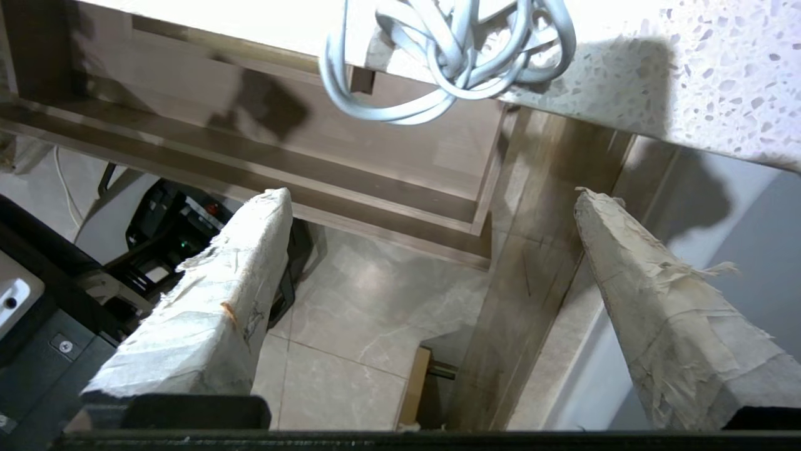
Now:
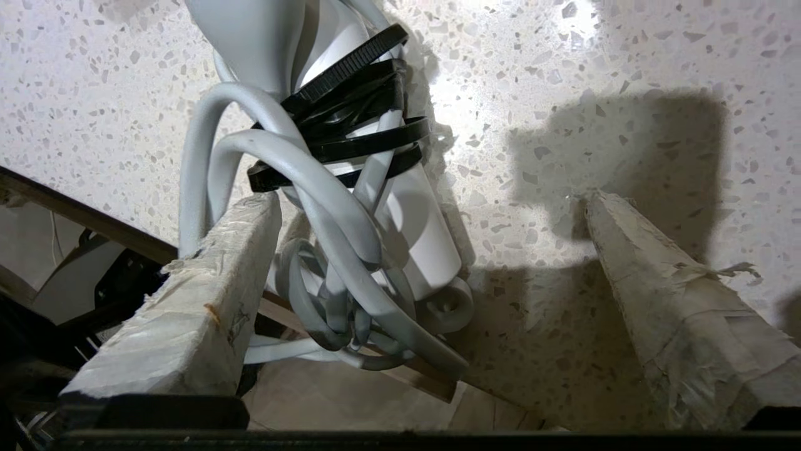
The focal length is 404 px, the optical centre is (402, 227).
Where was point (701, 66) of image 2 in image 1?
out of view
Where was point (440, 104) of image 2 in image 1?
out of view
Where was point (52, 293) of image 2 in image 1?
[86, 245]
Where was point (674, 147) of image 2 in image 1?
out of view
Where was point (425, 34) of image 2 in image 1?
out of view
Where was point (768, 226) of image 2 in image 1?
out of view
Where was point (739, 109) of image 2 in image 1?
out of view
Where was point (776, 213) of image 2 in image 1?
out of view
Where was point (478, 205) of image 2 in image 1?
out of view
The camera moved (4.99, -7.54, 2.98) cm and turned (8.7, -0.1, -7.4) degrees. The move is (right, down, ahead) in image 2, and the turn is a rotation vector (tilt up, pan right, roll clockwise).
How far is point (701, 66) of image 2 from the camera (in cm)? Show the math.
In image 1: out of view, so can't triangulate
Estimated depth ≈ 11.9 cm
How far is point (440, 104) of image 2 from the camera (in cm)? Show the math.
In image 1: out of view, so can't triangulate
Estimated depth ≈ 14.2 cm
